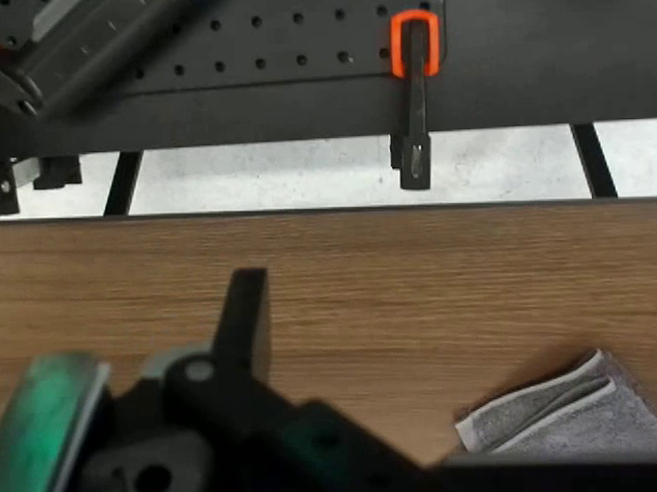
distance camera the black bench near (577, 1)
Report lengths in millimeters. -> ~443 mm
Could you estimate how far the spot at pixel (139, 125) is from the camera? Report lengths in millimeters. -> ~481 mm
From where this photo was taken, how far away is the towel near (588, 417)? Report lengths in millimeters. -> ~558 mm
